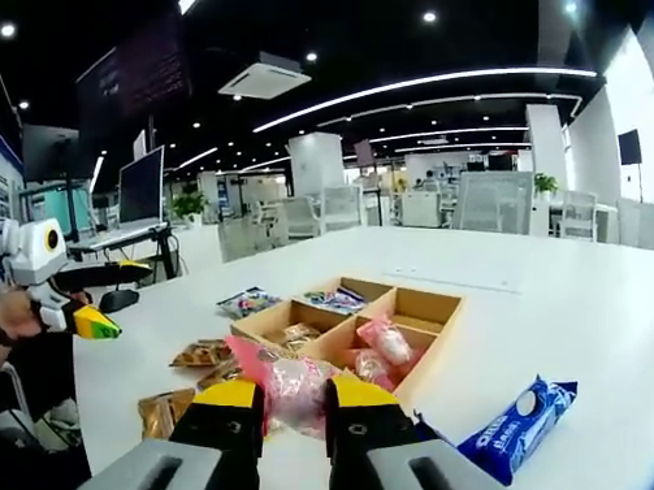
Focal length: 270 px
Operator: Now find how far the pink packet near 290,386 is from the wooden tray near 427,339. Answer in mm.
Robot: About 188 mm, straight-line.
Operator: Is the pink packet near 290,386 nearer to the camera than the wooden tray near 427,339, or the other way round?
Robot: Looks like the pink packet.
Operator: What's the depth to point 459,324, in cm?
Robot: About 33.0 cm.
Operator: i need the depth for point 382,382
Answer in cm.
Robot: It's about 21.2 cm away.
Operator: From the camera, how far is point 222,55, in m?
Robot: 2.440 m or so.
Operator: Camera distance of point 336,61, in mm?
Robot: 3139 mm, roughly.
